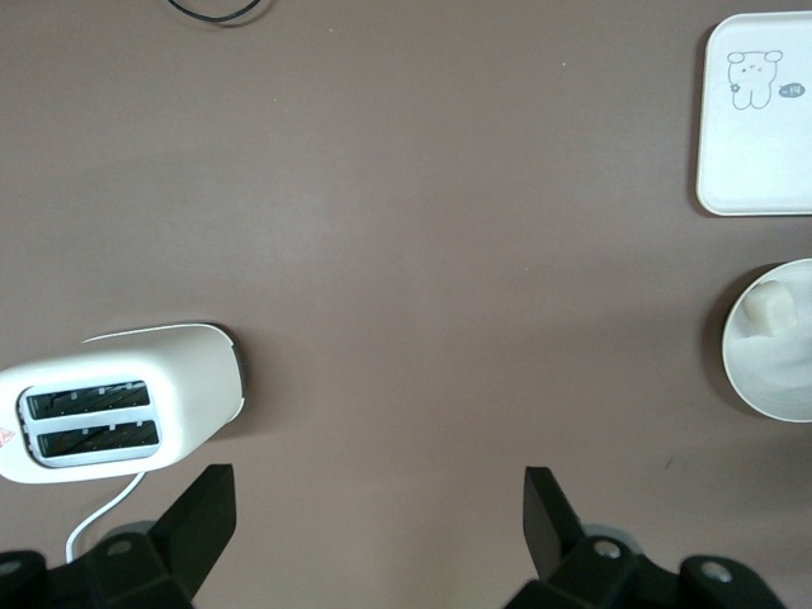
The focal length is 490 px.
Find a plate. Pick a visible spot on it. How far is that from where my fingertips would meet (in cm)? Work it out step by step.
Where the fingertips would meet: at (379, 495), depth ≈ 16.4 cm
Plate: at (768, 368), depth ≈ 60.1 cm
Forward = object depth − fingertip depth = 60.1 − 16.4 = 43.7 cm
Right of the fingertips ≈ 45.2 cm
Down from the fingertips ≈ 1.0 cm
Distance = √(forward² + right² + down²) = √(43.7² + 45.2² + 1.0²) = 62.9 cm
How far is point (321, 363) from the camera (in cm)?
63.2
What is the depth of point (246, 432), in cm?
65.0
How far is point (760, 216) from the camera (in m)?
0.582
